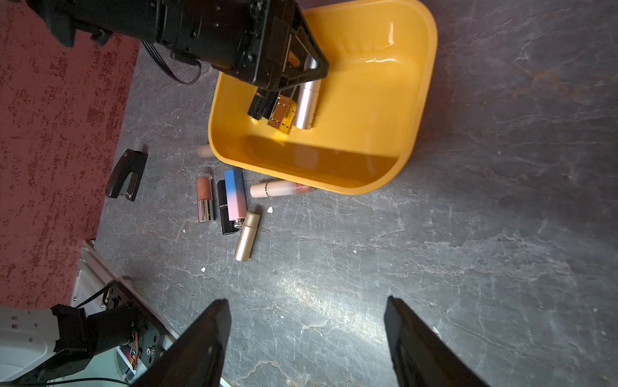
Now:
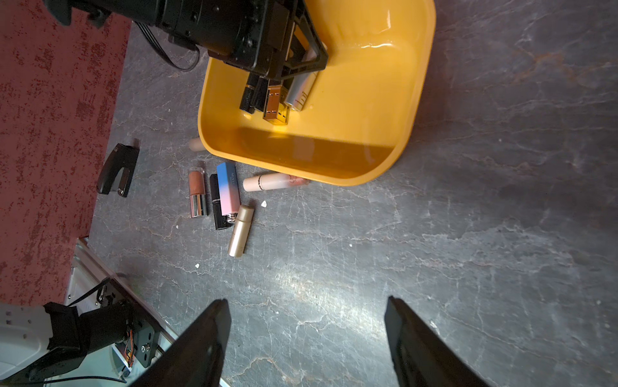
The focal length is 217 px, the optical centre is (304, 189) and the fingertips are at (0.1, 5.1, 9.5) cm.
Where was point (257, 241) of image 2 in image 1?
[263, 246]
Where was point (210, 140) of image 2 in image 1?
[219, 147]
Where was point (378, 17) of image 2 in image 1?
[380, 33]
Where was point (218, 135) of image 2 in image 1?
[226, 143]
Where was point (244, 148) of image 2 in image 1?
[251, 155]
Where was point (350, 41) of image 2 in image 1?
[354, 55]
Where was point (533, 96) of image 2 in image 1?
[530, 111]
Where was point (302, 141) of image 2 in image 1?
[308, 150]
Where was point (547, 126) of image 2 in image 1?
[543, 140]
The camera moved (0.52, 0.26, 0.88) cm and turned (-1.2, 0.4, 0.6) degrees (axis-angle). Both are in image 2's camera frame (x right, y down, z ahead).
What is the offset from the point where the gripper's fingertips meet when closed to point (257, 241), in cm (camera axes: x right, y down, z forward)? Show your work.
Same point in image 1: (263, 246)
Lens distortion: small
Without the rotation = (263, 246) rotated by (1.2, -0.4, -0.6) degrees = (262, 242)
Disparity in x = 262 - 257 = 5 px, too small to triangulate
Depth ≈ 29.6 cm
Right of the camera ≈ -6.5 cm
Down from the camera ≈ 6.6 cm
From the fingertips = (right, down, depth) - fingertips = (-6.5, 6.6, 29.6) - (0.1, 5.1, 9.5) = (-6.6, 1.5, 20.1) cm
Would closing now pinch that exact spot? no
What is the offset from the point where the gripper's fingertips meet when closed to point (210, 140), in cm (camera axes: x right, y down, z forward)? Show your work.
Same point in image 1: (219, 147)
Lens distortion: small
Without the rotation = (219, 147) rotated by (1.2, -0.4, -0.6) degrees = (216, 143)
Disparity in x = 216 - 210 = 6 px, too small to triangulate
Depth ≈ 26.7 cm
Right of the camera ≈ -11.5 cm
Down from the camera ≈ -5.6 cm
From the fingertips = (right, down, depth) - fingertips = (-11.5, -5.6, 26.7) - (0.1, 5.1, 9.5) = (-11.6, -10.7, 17.2) cm
Would closing now pinch that exact spot? no
